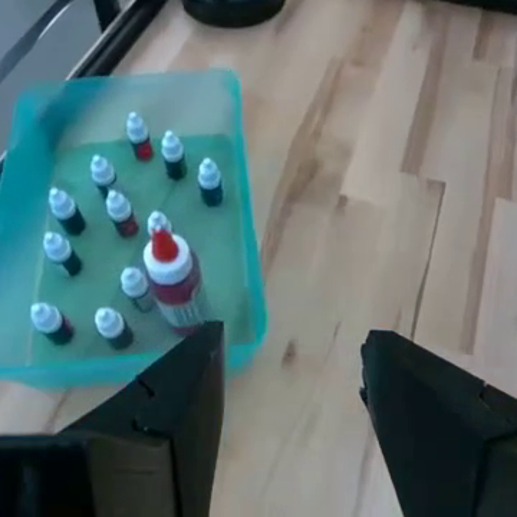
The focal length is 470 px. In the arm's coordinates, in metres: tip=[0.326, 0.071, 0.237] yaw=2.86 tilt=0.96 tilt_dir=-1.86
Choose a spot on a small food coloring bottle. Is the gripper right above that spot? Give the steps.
Small food coloring bottle: pixel (49, 323)
Where the gripper would land: (273, 497)
Offset right in the picture ≈ -0.154 m
Offset up in the picture ≈ 0.103 m
Picture right, in the arm's axes = (cos(yaw), sin(yaw)) = (cos(2.86), sin(2.86)) = (-0.961, 0.278)
Picture up, in the arm's axes = (-sin(yaw), cos(yaw)) = (-0.278, -0.961)
Move = offset right * picture right + offset up * picture up = -0.154 * (-0.961, 0.278) + 0.103 * (-0.278, -0.961) = (0.119, -0.142) m
New position = tip + move = (0.326, 0.071) + (0.119, -0.142) = (0.445, -0.071) m
Distance to move = sqrt(0.119^2 + (-0.142)^2) = 0.185 m
Lined up (within 0.02 m)? 0.185 >= 0.02, so no
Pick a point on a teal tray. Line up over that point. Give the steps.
Teal tray: pixel (69, 115)
Where the gripper would land: (273, 497)
Offset right in the picture ≈ -0.180 m
Offset up in the picture ≈ 0.306 m
Picture right, in the arm's axes = (cos(yaw), sin(yaw)) = (cos(2.86), sin(2.86)) = (-0.961, 0.278)
Picture up, in the arm's axes = (-sin(yaw), cos(yaw)) = (-0.278, -0.961)
Move = offset right * picture right + offset up * picture up = -0.180 * (-0.961, 0.278) + 0.306 * (-0.278, -0.961) = (0.088, -0.344) m
New position = tip + move = (0.326, 0.071) + (0.088, -0.344) = (0.414, -0.273) m
Distance to move = sqrt(0.088^2 + (-0.344)^2) = 0.355 m
Lined up to begin with (within 0.02 m)? 0.355 >= 0.02, so no
